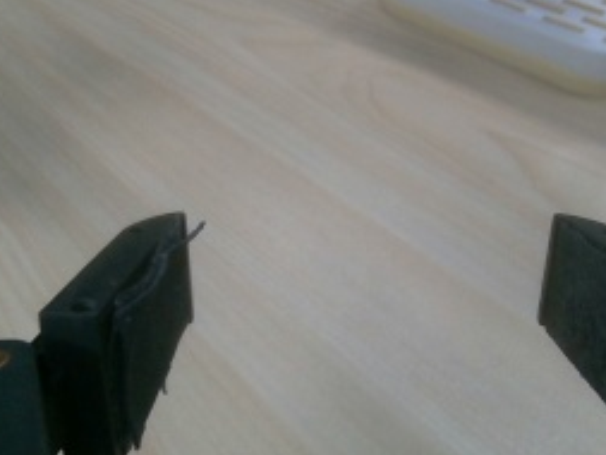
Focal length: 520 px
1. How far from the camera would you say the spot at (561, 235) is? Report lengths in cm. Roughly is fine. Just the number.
9
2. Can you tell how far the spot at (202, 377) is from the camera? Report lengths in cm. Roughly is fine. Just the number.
19
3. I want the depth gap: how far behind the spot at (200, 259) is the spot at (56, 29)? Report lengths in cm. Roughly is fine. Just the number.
13
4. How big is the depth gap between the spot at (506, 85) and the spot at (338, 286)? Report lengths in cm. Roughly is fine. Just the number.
4
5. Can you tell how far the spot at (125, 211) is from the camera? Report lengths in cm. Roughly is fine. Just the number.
24
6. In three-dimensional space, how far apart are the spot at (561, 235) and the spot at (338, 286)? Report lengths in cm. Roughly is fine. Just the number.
12
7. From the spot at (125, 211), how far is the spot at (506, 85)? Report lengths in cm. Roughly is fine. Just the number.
19
